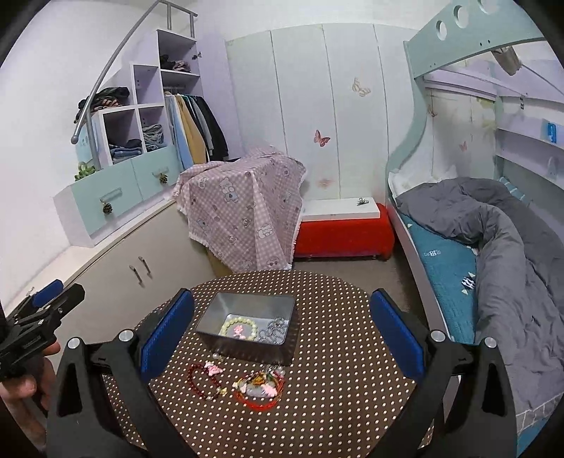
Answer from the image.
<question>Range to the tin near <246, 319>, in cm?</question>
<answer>It's roughly 37.2 centimetres from the lens.</answer>
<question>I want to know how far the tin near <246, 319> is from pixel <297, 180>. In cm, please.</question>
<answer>I'd say 123.1 centimetres.</answer>
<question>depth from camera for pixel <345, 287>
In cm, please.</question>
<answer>Roughly 41.0 centimetres.</answer>
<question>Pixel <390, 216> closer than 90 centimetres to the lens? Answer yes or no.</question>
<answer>No.</answer>
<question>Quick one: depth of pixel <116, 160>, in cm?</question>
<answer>78.4 centimetres.</answer>
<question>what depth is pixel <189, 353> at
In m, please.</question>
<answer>Somewhere near 0.314 metres.</answer>
